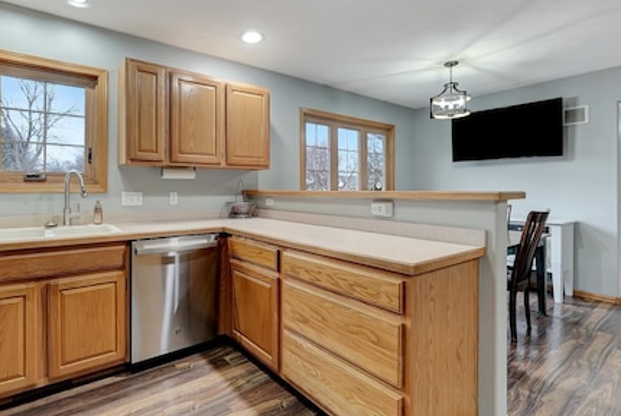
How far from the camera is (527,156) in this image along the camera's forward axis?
4.68 meters

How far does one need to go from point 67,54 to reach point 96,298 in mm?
1788

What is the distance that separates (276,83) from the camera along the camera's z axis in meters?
3.72

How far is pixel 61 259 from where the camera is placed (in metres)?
1.76

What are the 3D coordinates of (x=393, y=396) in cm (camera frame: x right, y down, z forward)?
(30, 74, 150)

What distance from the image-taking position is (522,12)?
8.81 feet

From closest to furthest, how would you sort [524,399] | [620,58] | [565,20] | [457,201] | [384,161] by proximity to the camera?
1. [457,201]
2. [524,399]
3. [565,20]
4. [620,58]
5. [384,161]

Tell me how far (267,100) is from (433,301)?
2300mm

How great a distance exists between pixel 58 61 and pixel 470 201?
2806 millimetres

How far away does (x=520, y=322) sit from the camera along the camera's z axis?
136 inches

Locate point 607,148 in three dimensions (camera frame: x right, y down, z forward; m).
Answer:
(3.02, -0.66, 4.19)

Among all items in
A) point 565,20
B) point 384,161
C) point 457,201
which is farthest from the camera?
point 384,161

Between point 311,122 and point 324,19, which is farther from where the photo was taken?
point 311,122

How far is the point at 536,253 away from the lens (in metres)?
3.63

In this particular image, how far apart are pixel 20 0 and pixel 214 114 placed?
4.95ft

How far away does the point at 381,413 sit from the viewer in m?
1.55

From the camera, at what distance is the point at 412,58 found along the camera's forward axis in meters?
3.53

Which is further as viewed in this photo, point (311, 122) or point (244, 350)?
point (311, 122)

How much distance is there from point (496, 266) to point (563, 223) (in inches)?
114

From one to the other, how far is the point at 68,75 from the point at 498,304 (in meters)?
3.08

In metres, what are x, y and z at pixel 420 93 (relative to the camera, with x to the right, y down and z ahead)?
(1.39, -1.55, 4.85)

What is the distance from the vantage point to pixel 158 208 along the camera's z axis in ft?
9.07

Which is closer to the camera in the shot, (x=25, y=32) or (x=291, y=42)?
(x=25, y=32)
